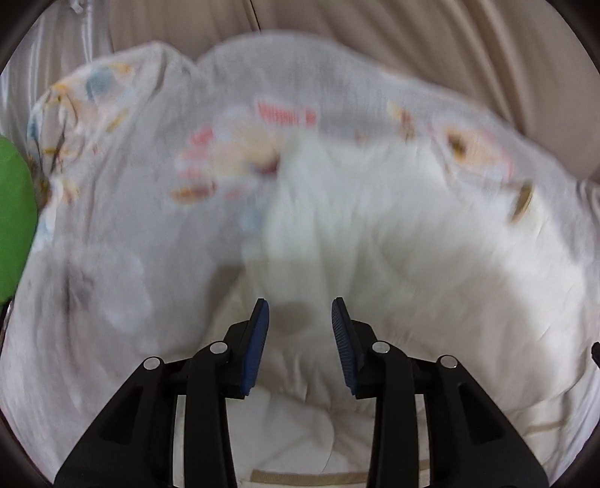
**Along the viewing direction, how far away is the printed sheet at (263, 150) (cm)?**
Maybe 25 cm.

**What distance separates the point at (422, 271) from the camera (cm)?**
I'd estimate 18 cm.

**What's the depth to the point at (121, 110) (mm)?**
Its depth is about 280 mm.

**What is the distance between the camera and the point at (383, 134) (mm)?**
Estimated at 269 mm.

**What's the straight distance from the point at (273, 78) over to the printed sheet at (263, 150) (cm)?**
I get 16 cm.

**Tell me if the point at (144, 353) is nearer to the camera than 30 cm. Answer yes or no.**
Yes

